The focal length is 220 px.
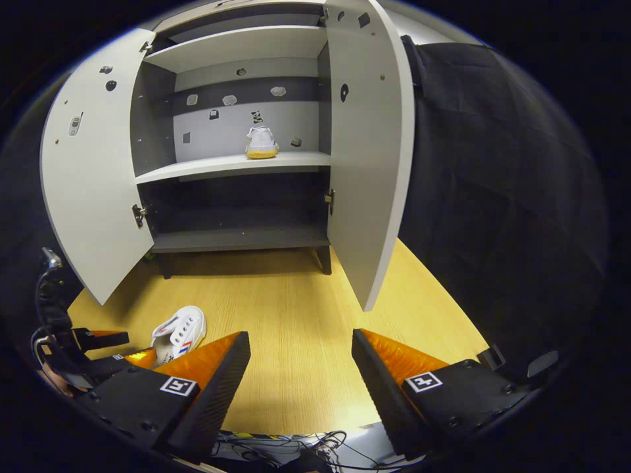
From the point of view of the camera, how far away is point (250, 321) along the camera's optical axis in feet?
1.32

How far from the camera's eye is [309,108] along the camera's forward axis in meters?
0.57

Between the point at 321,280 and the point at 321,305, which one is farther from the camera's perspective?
the point at 321,280

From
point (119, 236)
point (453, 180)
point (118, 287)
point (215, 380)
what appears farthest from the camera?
point (453, 180)

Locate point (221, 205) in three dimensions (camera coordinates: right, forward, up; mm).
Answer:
(-342, 707, 132)

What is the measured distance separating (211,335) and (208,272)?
246 mm

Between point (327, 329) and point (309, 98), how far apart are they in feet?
2.45

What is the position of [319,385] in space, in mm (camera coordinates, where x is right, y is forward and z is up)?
(14, 274, -288)

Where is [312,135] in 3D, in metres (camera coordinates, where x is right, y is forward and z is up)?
(-0.002, 0.621, 0.381)

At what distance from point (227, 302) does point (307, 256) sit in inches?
11.64

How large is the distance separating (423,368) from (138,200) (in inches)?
22.59

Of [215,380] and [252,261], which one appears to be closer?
[215,380]

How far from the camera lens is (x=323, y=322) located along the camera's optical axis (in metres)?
0.41

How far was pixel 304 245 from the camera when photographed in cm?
49.2

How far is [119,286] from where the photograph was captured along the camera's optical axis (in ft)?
1.39

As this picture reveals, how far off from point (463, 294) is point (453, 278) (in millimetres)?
113

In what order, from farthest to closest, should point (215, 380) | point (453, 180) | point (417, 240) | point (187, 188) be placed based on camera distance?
point (417, 240) > point (453, 180) > point (187, 188) > point (215, 380)

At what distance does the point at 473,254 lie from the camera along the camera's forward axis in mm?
746

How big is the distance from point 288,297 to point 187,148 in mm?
637

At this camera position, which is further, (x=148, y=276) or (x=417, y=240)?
(x=417, y=240)

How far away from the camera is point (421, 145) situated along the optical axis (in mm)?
896

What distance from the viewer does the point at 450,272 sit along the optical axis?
0.88 meters

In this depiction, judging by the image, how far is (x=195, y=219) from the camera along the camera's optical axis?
1.915ft
